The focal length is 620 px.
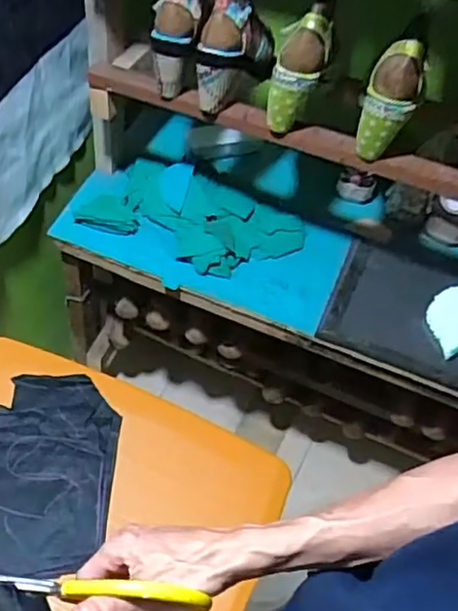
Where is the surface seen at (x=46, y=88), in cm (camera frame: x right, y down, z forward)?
(-31.6, -36.4, 107.5)

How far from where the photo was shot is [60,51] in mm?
1075

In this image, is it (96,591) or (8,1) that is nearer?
(96,591)

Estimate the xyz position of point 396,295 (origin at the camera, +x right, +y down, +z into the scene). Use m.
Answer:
(0.276, -0.008, 1.154)

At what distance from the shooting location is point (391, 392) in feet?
4.011

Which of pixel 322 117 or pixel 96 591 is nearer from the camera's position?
pixel 96 591

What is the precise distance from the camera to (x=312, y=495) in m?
1.612

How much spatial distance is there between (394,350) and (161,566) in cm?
73.7

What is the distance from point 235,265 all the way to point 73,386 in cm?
43.1

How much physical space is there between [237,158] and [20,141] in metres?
0.450

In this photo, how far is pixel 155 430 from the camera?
0.817m

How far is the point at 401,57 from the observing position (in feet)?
2.853

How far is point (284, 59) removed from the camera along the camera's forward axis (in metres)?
0.916

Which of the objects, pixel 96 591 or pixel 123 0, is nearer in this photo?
pixel 96 591

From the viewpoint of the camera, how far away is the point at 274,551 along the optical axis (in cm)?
43.2

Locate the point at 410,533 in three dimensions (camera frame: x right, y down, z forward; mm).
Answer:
(124, 161, 444)

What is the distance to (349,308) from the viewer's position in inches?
44.40

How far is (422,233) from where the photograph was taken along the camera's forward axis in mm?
1254

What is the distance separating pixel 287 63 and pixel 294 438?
1.025 meters

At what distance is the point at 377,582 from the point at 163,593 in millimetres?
133

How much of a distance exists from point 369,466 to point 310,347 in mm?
680

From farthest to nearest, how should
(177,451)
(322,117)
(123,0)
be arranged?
(322,117), (123,0), (177,451)

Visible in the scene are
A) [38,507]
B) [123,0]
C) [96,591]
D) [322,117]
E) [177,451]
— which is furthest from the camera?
[322,117]
